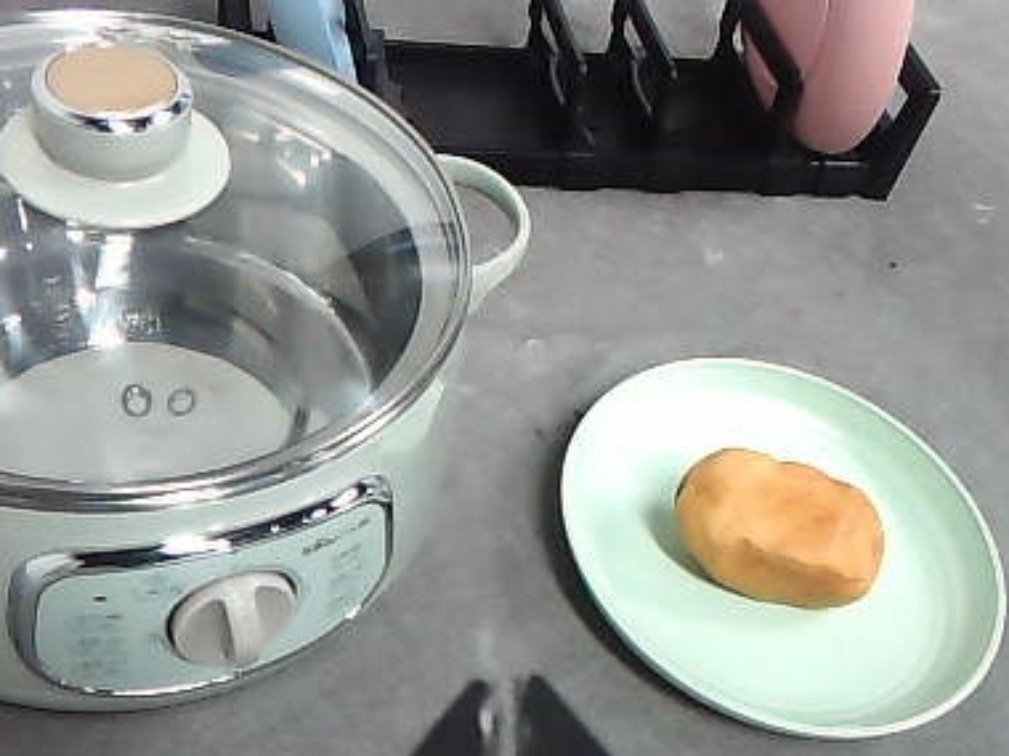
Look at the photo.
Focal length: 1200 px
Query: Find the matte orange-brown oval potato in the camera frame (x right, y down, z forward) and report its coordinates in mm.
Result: 108, 46, 504
